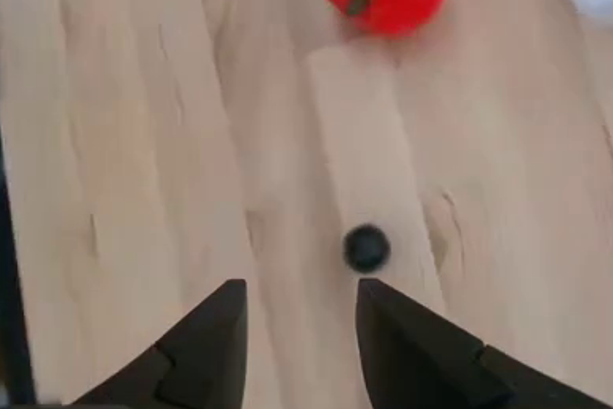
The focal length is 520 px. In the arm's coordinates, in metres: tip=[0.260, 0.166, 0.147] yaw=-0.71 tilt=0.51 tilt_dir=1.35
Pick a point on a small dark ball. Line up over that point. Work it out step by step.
Small dark ball: at (365, 244)
Where the gripper would land: (362, 275)
Gap right in the picture ≈ 0.002 m
Gap up in the picture ≈ 0.015 m
Picture right, in the arm's axes = (cos(yaw), sin(yaw)) = (cos(-0.71), sin(-0.71)) = (0.758, -0.652)
Picture up, in the arm's axes = (-sin(yaw), cos(yaw)) = (0.652, 0.758)
Move = gap right × picture right + gap up × picture up = 0.002 × (0.758, -0.652) + 0.015 × (0.652, 0.758) = (0.011, 0.010) m
Target = tip + move = (0.260, 0.166) + (0.011, 0.010) = (0.271, 0.176) m
Length of the move = √(0.011² + 0.010²) = 0.015 m
Lined up to begin with (within 0.02 m)? 0.015 < 0.02, so yes
